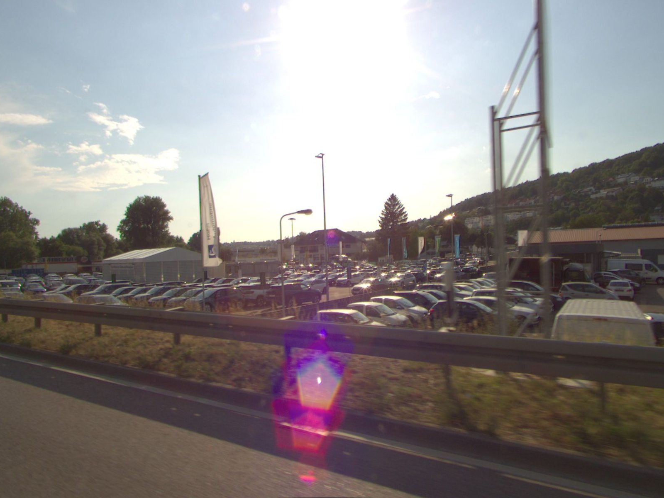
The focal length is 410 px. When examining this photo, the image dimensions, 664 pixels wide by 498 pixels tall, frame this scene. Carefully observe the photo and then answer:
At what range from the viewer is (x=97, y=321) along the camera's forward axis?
21.1ft

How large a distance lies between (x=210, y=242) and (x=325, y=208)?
11.2 m

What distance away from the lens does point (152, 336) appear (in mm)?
6728

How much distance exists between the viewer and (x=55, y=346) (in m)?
6.50

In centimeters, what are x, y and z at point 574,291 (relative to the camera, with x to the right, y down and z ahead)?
(1654, 279, 2817)

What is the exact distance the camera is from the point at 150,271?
176 ft

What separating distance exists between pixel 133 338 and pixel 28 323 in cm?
350

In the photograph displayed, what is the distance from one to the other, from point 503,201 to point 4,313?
9543mm

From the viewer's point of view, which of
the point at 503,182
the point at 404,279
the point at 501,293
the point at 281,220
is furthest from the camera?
the point at 404,279

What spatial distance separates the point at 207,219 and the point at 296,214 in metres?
4.14

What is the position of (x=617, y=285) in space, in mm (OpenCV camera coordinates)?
(21755, 2688, 31539)

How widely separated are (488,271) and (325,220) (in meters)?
27.0

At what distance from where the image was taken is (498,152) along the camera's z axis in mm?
4883

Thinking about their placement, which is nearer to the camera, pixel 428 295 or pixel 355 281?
pixel 428 295

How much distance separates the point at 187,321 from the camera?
5.45 metres

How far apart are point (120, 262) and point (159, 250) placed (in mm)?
5666

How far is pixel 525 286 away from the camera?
2773 centimetres

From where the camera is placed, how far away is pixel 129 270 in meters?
55.4

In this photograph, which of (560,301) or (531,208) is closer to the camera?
(531,208)

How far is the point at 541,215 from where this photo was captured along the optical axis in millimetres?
4603

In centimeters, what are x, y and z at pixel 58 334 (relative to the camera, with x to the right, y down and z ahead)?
(-495, 148, 724)

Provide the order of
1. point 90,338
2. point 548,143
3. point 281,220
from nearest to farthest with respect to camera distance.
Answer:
point 548,143, point 90,338, point 281,220

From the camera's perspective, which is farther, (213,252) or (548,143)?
(213,252)
